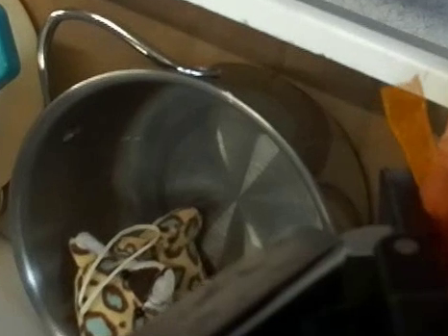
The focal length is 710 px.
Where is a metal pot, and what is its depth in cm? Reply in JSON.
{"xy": [208, 138], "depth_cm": 30.9}
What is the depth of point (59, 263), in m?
0.28
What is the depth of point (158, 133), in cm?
31.0
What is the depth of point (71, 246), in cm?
28.4
